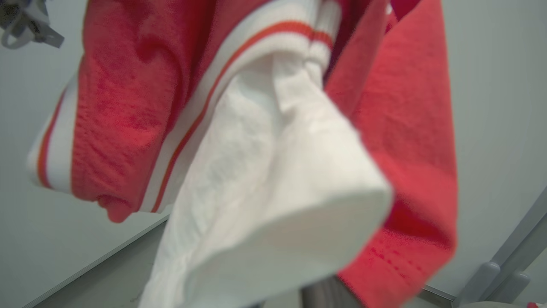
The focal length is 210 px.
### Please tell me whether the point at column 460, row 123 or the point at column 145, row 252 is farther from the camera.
The point at column 145, row 252

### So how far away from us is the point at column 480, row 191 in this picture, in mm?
474 millimeters

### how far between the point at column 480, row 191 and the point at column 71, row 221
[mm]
961 millimeters

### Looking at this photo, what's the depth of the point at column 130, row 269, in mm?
613 millimeters

